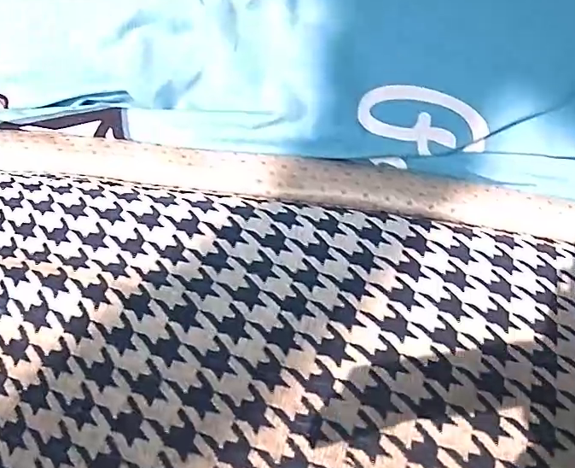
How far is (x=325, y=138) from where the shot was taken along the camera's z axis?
1.295ft

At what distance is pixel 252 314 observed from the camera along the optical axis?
30.4cm

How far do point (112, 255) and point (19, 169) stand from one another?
0.122 metres

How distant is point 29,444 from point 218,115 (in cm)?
23.7

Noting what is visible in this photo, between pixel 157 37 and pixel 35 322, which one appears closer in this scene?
pixel 35 322

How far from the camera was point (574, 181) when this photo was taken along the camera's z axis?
1.207ft

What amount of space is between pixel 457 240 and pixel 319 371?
12.4 centimetres

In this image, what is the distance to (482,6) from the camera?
1.161 feet

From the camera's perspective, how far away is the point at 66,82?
419 millimetres

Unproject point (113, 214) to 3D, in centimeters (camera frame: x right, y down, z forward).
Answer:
(-10.3, -1.4, 37.0)

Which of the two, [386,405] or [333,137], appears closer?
[386,405]

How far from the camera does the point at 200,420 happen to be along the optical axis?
256 millimetres

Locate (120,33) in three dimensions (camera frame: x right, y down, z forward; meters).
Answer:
(-0.108, -0.138, 0.403)

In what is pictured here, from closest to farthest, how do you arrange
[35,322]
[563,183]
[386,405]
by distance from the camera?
[386,405] → [35,322] → [563,183]

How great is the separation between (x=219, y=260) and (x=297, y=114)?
0.376 feet

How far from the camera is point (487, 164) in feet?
1.248

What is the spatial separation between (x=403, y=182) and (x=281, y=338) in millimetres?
137

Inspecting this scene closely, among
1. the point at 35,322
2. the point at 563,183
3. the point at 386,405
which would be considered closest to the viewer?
the point at 386,405

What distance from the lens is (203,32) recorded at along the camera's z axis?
39.3 centimetres

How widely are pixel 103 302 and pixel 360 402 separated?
13.7cm

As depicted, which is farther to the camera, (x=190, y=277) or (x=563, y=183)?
(x=563, y=183)

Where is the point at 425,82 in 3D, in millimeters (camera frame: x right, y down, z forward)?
(83, -94, 375)

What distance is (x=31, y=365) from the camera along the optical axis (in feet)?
0.919
